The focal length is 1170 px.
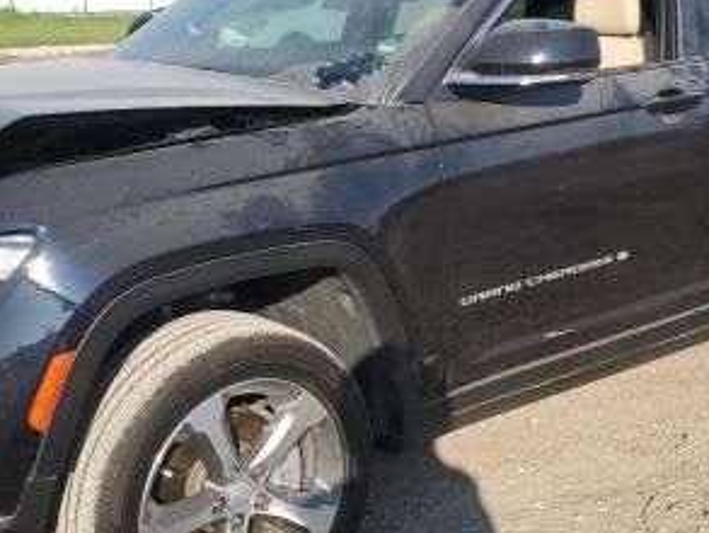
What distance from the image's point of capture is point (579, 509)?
3779 mm

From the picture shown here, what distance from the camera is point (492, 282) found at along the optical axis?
3411mm

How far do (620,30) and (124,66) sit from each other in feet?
5.67

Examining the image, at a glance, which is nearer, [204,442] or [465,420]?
[204,442]

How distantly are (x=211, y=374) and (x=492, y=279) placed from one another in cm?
100

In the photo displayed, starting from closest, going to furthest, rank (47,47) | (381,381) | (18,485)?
(18,485), (381,381), (47,47)

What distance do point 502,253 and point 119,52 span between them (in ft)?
5.63

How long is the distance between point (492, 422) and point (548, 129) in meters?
1.36

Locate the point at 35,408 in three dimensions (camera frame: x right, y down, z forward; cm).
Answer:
(-70, 31, 256)

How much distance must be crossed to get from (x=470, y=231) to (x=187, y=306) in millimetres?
847

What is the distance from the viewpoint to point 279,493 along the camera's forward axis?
3033mm

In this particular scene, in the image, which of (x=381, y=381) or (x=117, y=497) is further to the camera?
(x=381, y=381)

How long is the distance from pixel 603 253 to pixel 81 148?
68.5 inches

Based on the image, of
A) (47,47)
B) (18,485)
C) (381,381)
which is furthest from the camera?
(47,47)

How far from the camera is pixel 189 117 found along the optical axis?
287 centimetres

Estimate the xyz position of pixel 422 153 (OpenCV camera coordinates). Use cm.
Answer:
(19, -31, 321)

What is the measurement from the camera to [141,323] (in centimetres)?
291

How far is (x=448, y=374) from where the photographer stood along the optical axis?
11.2 ft

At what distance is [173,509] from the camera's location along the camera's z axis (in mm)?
2852

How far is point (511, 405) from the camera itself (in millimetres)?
3622

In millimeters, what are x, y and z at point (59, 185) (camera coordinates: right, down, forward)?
(-669, -184, 2643)

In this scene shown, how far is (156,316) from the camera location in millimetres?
2938
